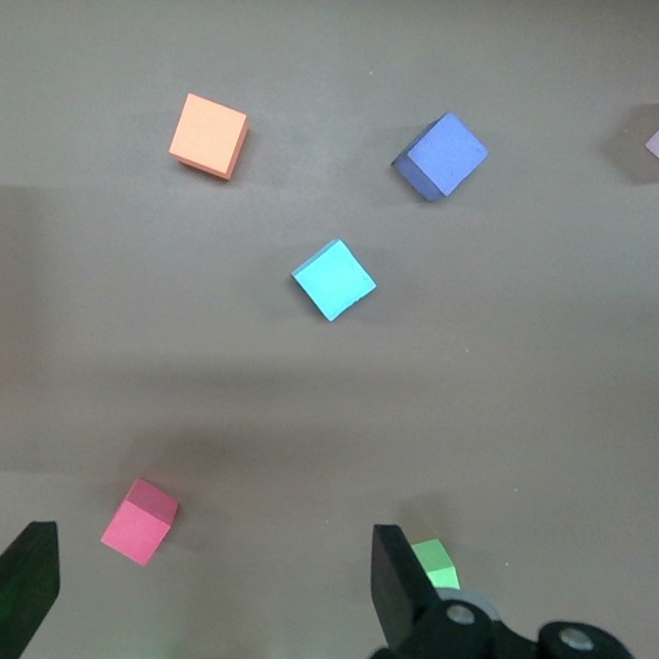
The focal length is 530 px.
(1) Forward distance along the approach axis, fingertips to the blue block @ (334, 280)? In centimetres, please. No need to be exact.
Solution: About 38 centimeters.
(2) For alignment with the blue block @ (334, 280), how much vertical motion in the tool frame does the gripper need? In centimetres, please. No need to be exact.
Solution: Up 8 centimeters.
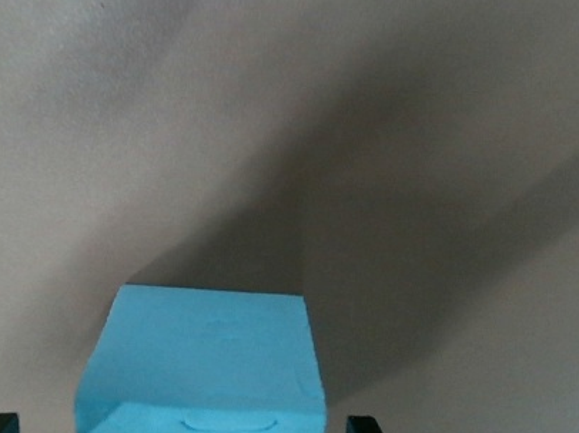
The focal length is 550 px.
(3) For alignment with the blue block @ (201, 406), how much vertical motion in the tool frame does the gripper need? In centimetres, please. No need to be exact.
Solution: Up 2 centimeters.
